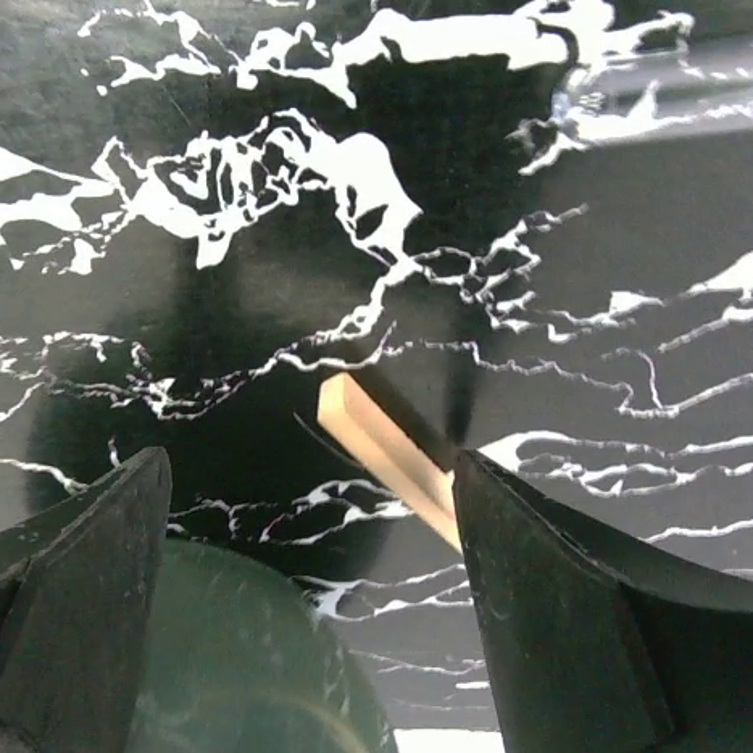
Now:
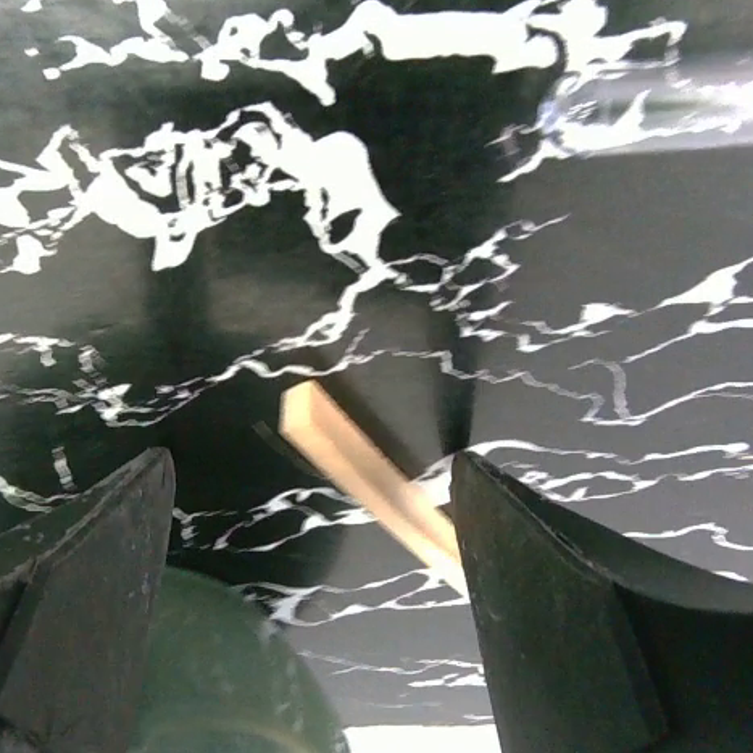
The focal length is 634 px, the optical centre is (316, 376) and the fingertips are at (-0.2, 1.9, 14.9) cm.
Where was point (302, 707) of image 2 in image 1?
[348, 692]
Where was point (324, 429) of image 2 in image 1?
[360, 421]
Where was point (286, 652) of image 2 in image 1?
[334, 638]
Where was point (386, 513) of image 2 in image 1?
[422, 506]
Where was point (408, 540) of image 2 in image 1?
[447, 534]
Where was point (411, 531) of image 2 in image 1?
[449, 525]
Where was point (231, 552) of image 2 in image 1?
[274, 544]
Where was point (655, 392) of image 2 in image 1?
[690, 381]
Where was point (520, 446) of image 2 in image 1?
[555, 438]
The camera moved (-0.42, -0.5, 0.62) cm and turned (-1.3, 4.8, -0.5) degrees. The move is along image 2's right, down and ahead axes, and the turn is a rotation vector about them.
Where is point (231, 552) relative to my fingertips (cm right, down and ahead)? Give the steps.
In image 1: (274, 544)
Lens distortion: small
Without the rotation = (274, 544) rotated by (1.3, -4.8, 0.5) degrees = (219, 530)
Shift in y = 530 − 552 = -22 px
Pixels from centre = 530 − 376 = 154 px
Depth = (focal length × move down − pixels from centre × move ahead) ÷ shift = (634 × (-0.5) − 154 × 0.62) ÷ (-22) = (-317 − 95.48) ÷ (-22) = -412.48 ÷ (-22) = 18.7 cm
Right of the camera = (x − centre x) × depth ÷ focal length = (231 − 316) × 18.7 ÷ 634 = -2.5 cm
Down from the camera = (y − centre y) × depth ÷ focal length = (552 − 376) × 18.7 ÷ 634 = 5.2 cm
From the fingertips = (right, down, depth) − fingertips = (-2.5, 5.2, 18.7) − (-0.2, 1.9, 14.9) = (-2.3, 3.3, 3.8) cm
Would the fingertips close on that exact spot? no
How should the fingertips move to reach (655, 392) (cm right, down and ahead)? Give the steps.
In image 1: (690, 381)
Lens distortion: small
Without the rotation = (690, 381) rotated by (1.3, -4.8, 0.5) degrees = (622, 370)
Shift in x = 622 − 655 = -33 px
Pixels from centre = 622 − 316 = 306 px
Depth = (focal length × move right − pixels from centre × move ahead) ÷ shift = (634 × (-0.42) − 306 × 0.62) ÷ (-33) = (-266.28 − 189.72) ÷ (-33) = -456 ÷ (-33) = 13.8 cm
Right of the camera = (x − centre x) × depth ÷ focal length = (655 − 316) × 13.8 ÷ 634 = 7.4 cm
Down from the camera = (y − centre y) × depth ÷ focal length = (392 − 376) × 13.8 ÷ 634 = 0.3 cm
From the fingertips = (right, down, depth) − fingertips = (7.4, 0.3, 13.8) − (-0.2, 1.9, 14.9) = (7.6, -1.6, -1.1) cm
Would the fingertips close on that exact spot? no
